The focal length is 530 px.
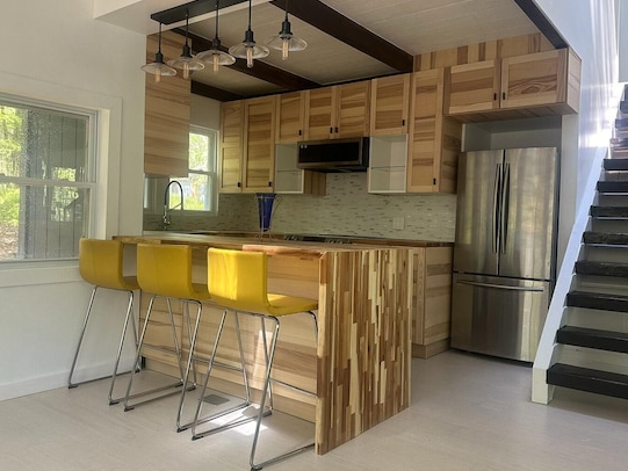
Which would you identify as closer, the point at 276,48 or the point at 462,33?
the point at 276,48

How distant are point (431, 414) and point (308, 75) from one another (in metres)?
3.38

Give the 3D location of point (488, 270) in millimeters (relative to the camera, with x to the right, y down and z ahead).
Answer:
(1414, 287, 4335)

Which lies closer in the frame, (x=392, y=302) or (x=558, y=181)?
(x=392, y=302)

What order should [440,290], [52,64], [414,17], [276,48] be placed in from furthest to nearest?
[440,290] → [414,17] → [52,64] → [276,48]

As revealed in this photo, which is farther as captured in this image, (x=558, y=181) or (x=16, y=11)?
(x=558, y=181)

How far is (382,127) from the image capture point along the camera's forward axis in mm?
4663

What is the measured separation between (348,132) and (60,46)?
97.4 inches

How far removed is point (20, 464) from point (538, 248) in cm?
361

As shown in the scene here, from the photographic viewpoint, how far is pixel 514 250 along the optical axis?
421 cm

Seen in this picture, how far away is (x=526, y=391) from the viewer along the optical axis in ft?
11.5

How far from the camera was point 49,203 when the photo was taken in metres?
3.31

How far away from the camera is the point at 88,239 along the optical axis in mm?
3223

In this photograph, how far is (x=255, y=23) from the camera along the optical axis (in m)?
3.89

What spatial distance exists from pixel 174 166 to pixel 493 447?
2.81 meters

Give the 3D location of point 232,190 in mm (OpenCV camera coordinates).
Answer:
(-872, -480, 5698)

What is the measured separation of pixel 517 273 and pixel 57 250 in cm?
334

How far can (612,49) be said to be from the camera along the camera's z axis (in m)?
5.72

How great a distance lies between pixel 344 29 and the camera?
376 cm

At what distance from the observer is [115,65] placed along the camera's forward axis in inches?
138

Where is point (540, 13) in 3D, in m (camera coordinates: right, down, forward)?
(1.38, -1.35, 3.23)

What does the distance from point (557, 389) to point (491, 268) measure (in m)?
1.11

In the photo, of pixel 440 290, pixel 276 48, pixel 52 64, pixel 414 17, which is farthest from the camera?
pixel 440 290
